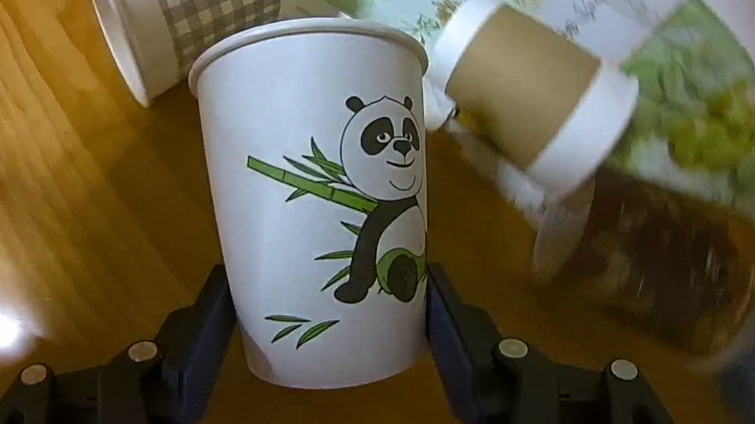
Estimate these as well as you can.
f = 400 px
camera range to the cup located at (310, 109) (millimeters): 85
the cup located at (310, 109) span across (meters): 0.054
